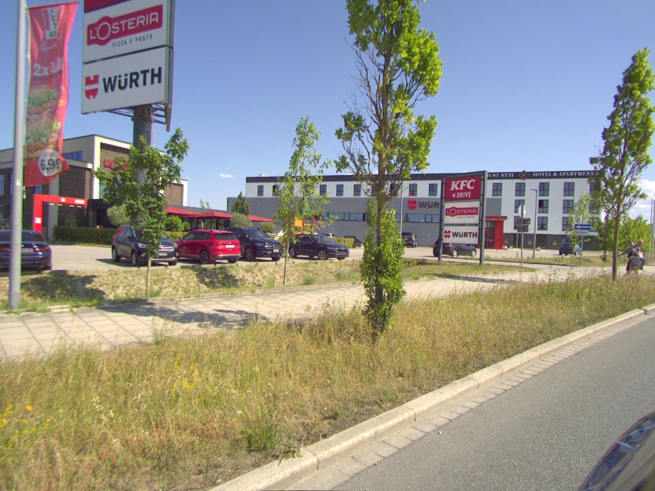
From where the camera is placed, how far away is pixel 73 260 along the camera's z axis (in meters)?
18.1

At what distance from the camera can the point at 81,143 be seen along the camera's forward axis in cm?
3713

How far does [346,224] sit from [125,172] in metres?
51.0

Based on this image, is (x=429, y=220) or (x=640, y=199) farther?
(x=429, y=220)

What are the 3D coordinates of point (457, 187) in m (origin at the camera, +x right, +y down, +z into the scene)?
(6.43, -2.79, 20.75)

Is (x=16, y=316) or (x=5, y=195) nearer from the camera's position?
(x=16, y=316)

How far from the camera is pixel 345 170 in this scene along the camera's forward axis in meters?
5.70

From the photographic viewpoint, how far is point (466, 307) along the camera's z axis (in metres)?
8.76

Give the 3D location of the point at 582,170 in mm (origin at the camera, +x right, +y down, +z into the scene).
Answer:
(46934, -13422, 78118)

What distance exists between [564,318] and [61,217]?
38.7m

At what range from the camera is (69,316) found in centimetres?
612

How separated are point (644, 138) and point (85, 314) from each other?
1548 centimetres

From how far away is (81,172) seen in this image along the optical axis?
35718mm

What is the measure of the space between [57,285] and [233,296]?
308 inches

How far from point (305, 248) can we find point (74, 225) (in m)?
23.6

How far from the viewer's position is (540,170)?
80.3m

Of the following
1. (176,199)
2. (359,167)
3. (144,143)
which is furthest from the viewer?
(176,199)

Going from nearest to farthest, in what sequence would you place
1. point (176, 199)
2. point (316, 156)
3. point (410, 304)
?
point (410, 304)
point (316, 156)
point (176, 199)

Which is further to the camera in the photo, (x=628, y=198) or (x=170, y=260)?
(x=170, y=260)

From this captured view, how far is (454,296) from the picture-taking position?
9.09 metres

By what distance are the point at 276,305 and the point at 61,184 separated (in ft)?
115

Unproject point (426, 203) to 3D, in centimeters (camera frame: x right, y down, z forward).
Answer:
(1380, -573, 5798)

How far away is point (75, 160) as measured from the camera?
3495 cm
